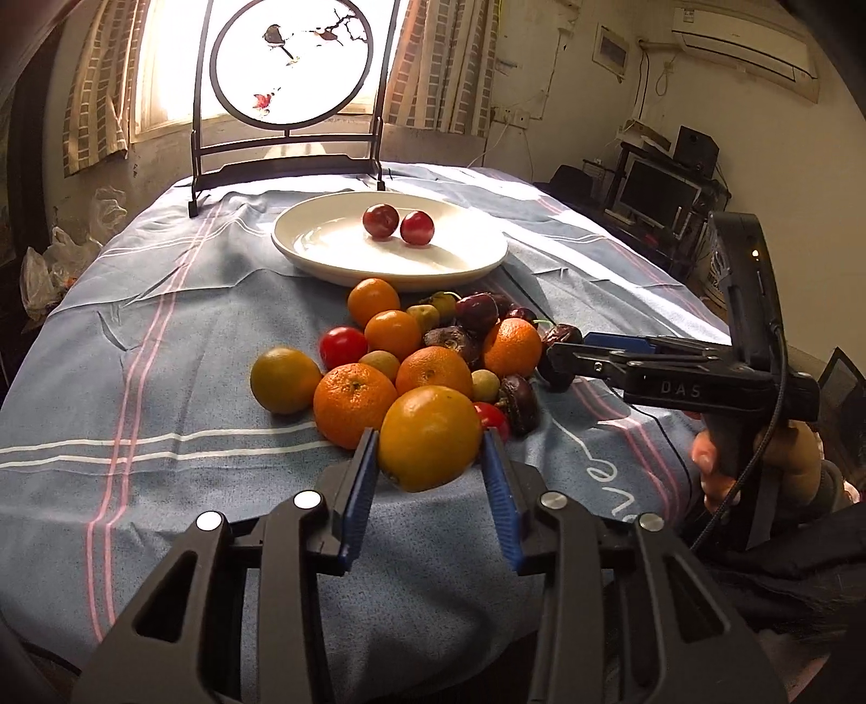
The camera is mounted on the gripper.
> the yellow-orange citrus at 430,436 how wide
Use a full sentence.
The real width of the yellow-orange citrus at 430,436 is roughly 40mm.
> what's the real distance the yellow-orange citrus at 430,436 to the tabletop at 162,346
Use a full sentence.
The Euclidean distance from the yellow-orange citrus at 430,436 to the tabletop at 162,346 measures 228mm.
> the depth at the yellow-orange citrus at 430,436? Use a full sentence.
The yellow-orange citrus at 430,436 has a depth from the camera of 108mm.
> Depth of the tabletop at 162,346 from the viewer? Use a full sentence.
As far as I can tell, the tabletop at 162,346 is 197mm from the camera.
